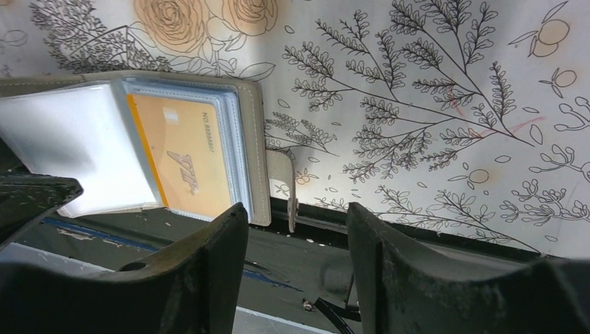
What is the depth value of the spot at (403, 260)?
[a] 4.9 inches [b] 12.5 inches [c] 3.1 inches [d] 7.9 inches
c
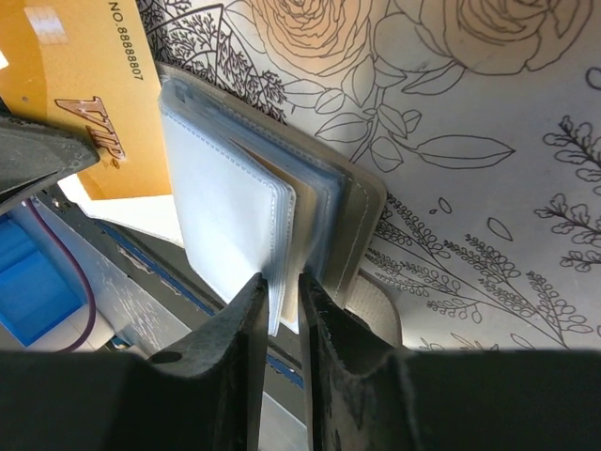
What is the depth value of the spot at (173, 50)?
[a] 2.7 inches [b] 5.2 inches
b
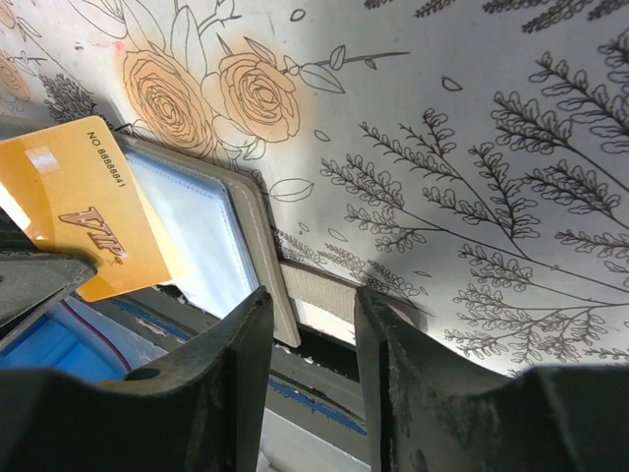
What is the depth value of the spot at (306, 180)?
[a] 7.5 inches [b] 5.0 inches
b
